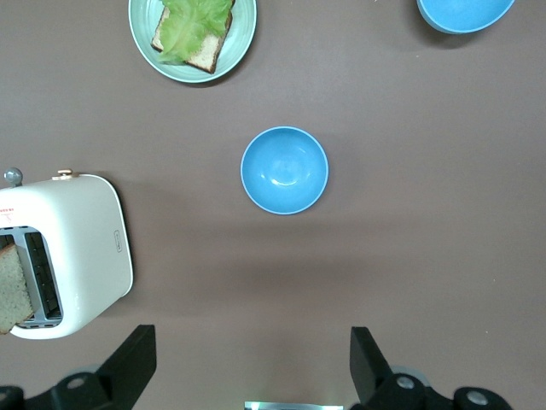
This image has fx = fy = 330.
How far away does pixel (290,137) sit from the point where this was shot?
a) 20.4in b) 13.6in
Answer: a)
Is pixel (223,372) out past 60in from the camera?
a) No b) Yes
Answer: a)
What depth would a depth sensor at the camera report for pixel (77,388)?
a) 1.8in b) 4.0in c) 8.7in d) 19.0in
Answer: b)
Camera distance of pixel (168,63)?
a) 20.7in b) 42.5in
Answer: a)
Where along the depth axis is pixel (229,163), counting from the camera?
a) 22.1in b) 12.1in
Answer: a)
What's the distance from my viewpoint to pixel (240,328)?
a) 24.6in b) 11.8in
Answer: a)
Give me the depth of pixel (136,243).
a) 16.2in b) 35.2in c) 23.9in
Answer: c)
